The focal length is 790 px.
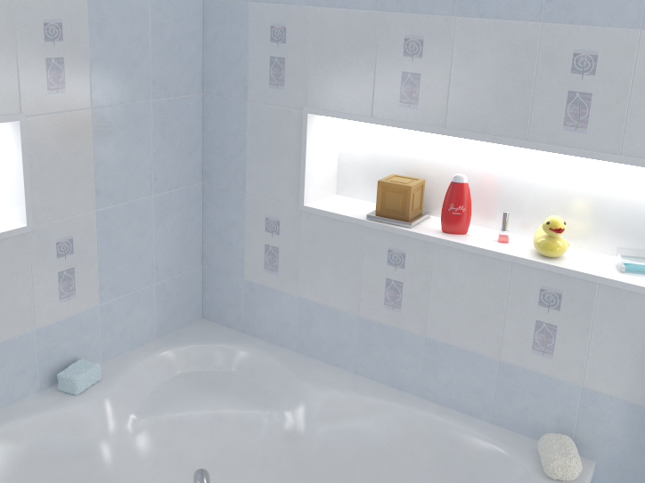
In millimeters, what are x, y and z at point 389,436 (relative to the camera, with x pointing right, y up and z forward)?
(216, -627, 2554)

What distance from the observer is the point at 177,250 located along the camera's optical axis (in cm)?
292

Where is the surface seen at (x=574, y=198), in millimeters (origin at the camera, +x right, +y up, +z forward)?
(750, 128, 2359)

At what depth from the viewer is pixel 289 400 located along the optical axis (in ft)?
8.76

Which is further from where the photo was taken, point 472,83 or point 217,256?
point 217,256

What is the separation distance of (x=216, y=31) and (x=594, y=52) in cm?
131

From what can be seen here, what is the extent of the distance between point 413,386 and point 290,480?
0.51 metres

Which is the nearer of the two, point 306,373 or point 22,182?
point 22,182

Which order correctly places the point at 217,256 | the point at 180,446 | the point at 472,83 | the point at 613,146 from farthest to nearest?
the point at 217,256
the point at 180,446
the point at 472,83
the point at 613,146

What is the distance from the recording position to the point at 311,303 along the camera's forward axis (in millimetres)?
2790

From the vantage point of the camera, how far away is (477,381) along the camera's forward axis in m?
2.48

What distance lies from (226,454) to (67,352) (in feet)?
2.05

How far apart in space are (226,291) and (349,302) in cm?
56

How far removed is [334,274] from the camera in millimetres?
2698

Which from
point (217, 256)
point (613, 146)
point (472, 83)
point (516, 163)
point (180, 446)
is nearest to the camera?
point (613, 146)

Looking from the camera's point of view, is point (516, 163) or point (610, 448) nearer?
point (610, 448)

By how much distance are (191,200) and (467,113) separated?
3.71 ft

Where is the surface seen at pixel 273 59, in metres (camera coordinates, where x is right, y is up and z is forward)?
(-0.16, 0.61, 2.63)

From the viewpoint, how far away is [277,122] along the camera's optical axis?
2.69m

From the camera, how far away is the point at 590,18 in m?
2.03

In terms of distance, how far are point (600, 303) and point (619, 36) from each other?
28.2 inches

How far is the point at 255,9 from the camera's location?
2.63 m

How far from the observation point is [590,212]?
2.34 metres
